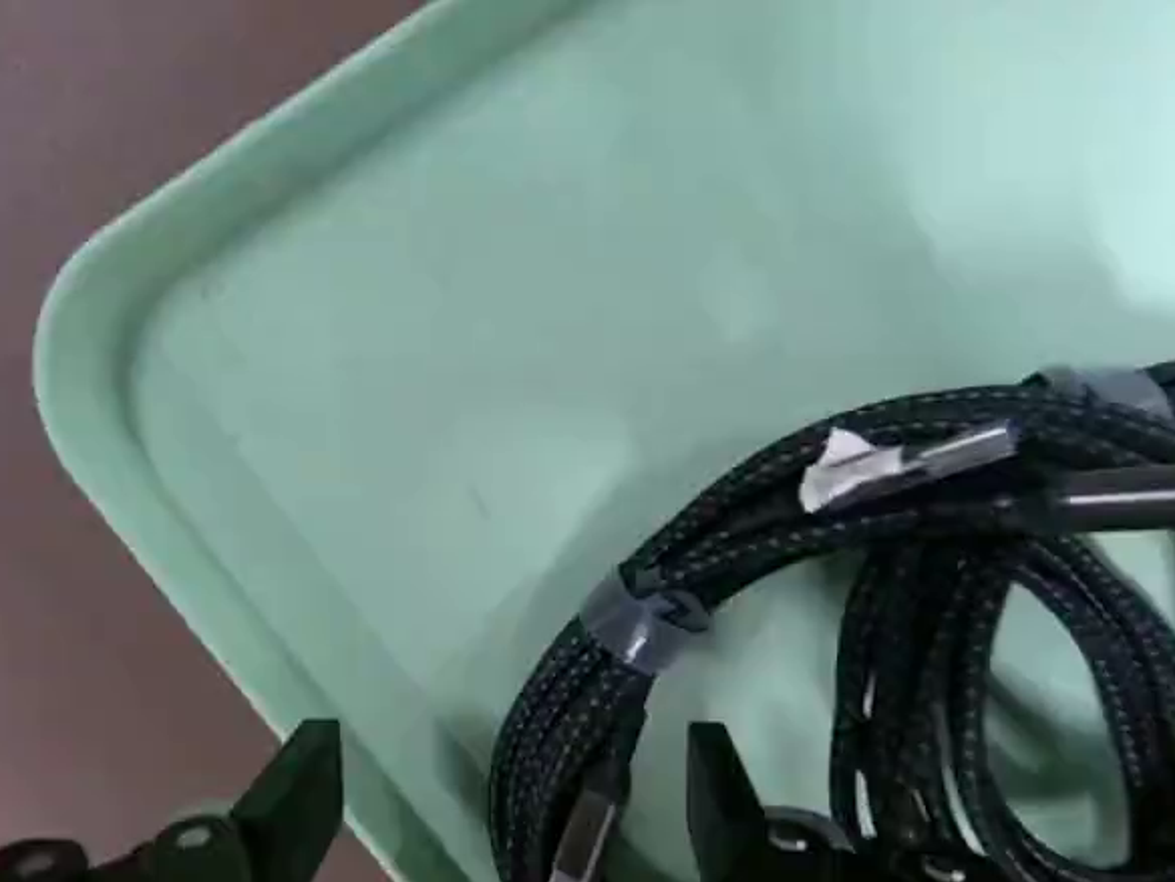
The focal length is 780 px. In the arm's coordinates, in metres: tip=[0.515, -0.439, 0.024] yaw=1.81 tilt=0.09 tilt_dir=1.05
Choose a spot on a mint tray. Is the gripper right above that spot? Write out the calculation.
Mint tray: at (415, 303)
Going straight down, the gripper lands at: (517, 742)
Gap right in the picture: about -0.020 m
Gap up in the picture: about 0.087 m
Picture right, in the arm's axes = (cos(yaw), sin(yaw)) = (cos(1.81), sin(1.81)) = (-0.237, 0.972)
Picture up, in the arm's axes = (-sin(yaw), cos(yaw)) = (-0.972, -0.237)
Move = gap right * picture right + gap up * picture up = -0.020 * (-0.237, 0.972) + 0.087 * (-0.972, -0.237) = (-0.080, -0.040) m
Goal = tip + move = (0.515, -0.439) + (-0.080, -0.040) = (0.435, -0.479) m
Length of the move = sqrt((-0.080)^2 + (-0.040)^2) = 0.089 m
Lined up (within 0.02 m)? 0.089 >= 0.02, so no
